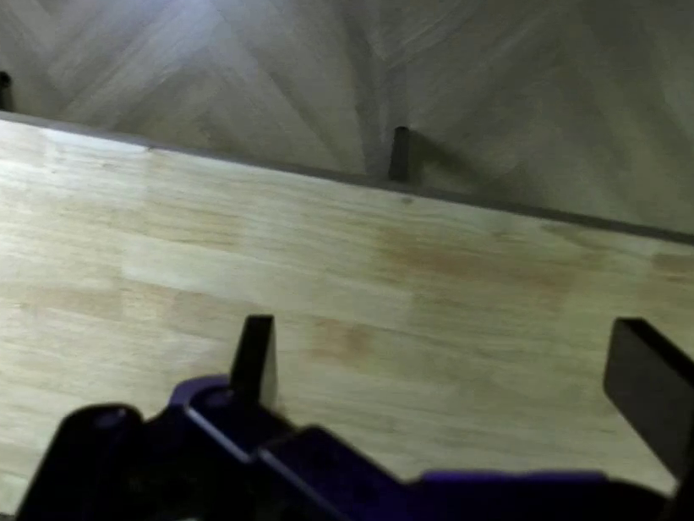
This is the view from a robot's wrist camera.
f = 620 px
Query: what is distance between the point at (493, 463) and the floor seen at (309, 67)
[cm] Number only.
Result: 95
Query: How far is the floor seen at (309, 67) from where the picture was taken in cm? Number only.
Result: 133
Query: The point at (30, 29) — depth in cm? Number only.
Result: 136
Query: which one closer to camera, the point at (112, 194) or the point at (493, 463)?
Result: point at (112, 194)
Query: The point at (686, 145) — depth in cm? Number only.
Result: 131
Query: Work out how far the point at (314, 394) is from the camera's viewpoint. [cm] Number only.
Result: 64
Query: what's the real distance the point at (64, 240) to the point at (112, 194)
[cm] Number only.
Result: 7
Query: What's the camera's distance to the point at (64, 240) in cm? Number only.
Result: 60
